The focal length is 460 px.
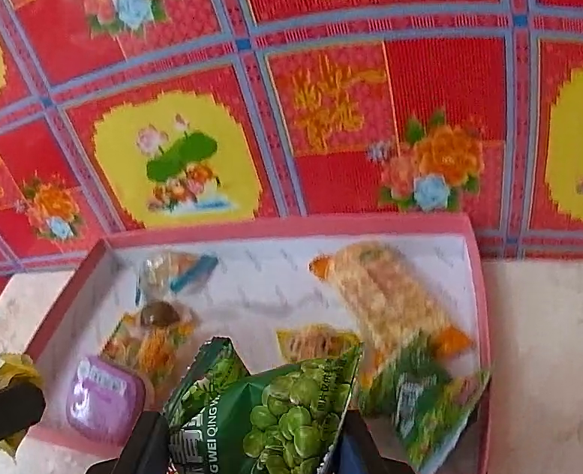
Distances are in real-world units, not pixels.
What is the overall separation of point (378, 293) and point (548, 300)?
0.366 ft

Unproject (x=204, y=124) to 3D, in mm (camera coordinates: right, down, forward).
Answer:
(-53, -72, 281)

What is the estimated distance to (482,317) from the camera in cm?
22.3

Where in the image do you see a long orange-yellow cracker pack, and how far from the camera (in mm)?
(392, 295), 253 mm

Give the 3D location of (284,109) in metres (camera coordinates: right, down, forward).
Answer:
(-0.003, -0.075, 0.265)

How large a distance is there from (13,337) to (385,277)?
0.304m

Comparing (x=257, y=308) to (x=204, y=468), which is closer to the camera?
(x=204, y=468)

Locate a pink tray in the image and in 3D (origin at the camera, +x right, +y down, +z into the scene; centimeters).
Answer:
[474,280], at (10.5, 2.3, 24.9)

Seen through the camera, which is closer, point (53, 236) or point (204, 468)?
point (204, 468)

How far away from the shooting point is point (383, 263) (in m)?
0.274

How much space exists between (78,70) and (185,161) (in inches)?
3.82

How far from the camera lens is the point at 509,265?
0.285 metres

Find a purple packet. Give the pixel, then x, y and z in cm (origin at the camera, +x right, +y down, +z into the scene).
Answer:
(106, 400), at (-10.2, 8.9, 22.8)

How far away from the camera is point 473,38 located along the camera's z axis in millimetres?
213

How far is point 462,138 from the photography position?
253 millimetres

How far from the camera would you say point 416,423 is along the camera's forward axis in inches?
7.08

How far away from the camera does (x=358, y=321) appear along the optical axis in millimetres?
254

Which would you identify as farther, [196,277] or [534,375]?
[196,277]

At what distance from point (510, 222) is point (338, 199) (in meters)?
0.116

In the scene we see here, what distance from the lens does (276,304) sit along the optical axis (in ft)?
0.973

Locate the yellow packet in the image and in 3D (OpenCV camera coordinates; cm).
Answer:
(16, 374), at (-11.4, 5.4, 16.1)

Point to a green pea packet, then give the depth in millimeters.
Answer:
(275,438), 103 millimeters
